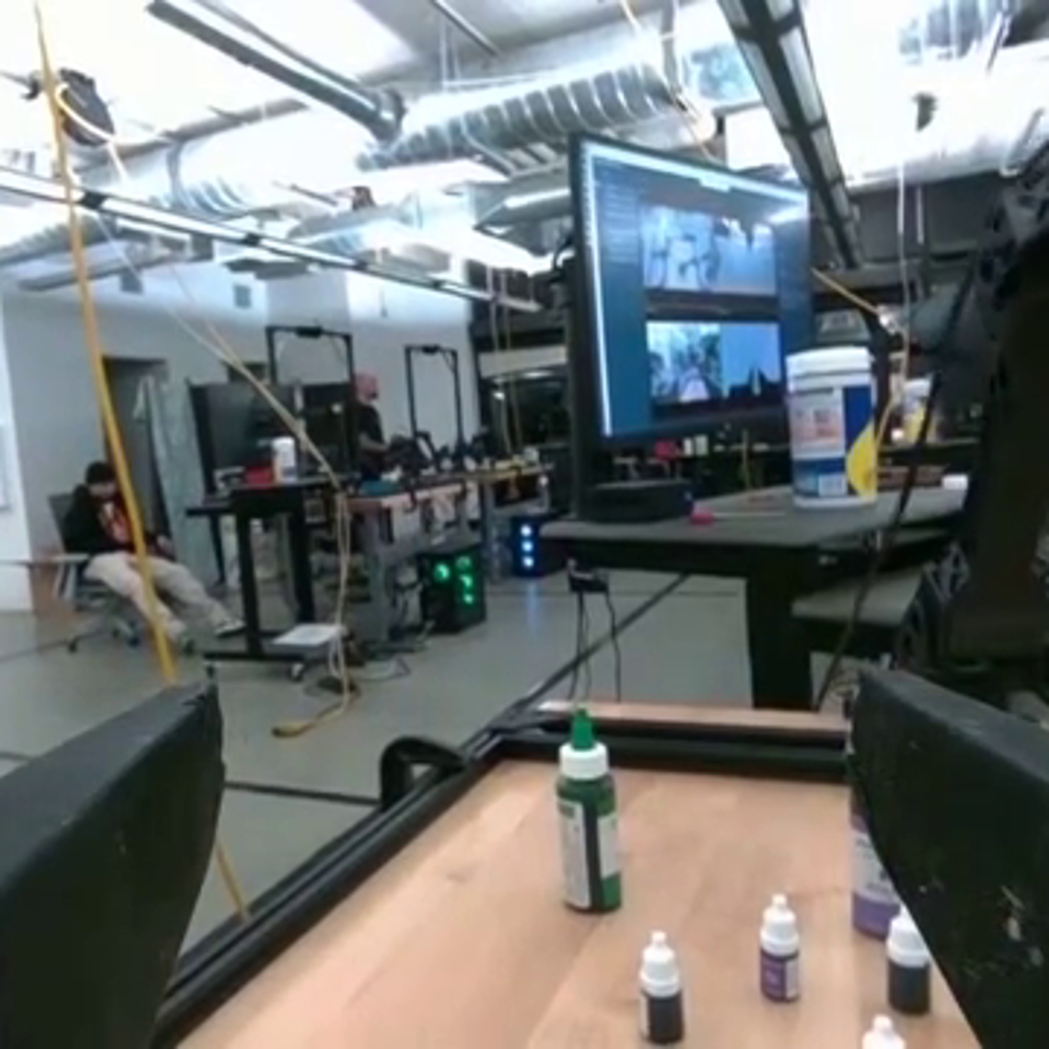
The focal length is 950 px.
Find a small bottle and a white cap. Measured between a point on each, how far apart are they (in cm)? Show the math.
Small bottle: pixel (587, 785), depth ≈ 55.1 cm
White cap: pixel (657, 957), depth ≈ 43.6 cm
Difference across the image ≈ 5.2 cm
Depth difference = 55.1 - 43.6 = 11.5 cm
Distance = √(difference across the image² + depth difference²) = √(5.2² + 11.5²) = 12.6 cm
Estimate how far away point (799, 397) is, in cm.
124.2
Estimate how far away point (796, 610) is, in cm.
107.6
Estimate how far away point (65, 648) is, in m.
5.074
